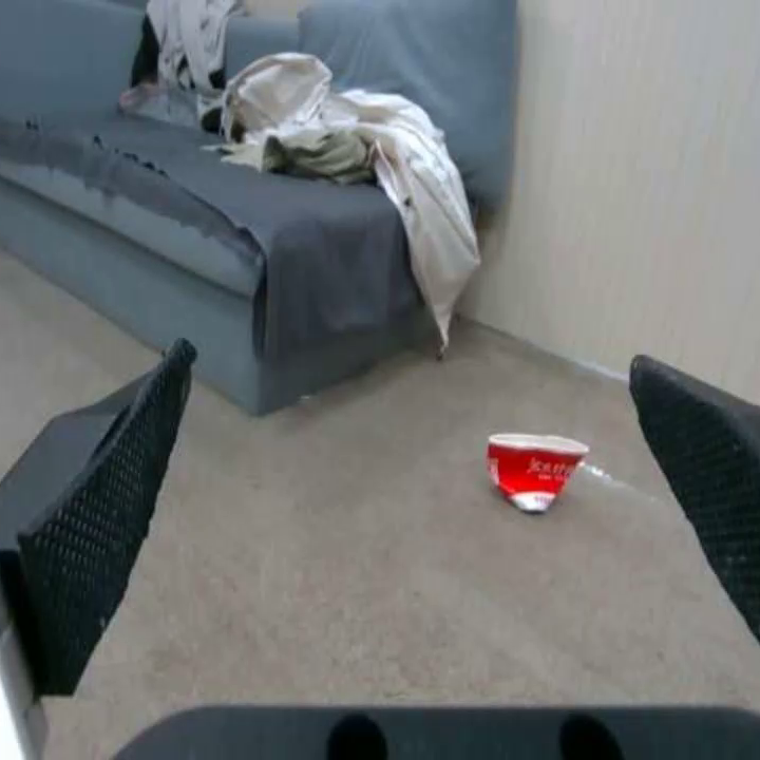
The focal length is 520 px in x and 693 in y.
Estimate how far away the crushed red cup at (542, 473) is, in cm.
79.6
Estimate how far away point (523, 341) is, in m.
1.35
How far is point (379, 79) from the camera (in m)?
1.26
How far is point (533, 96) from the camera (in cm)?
121.7
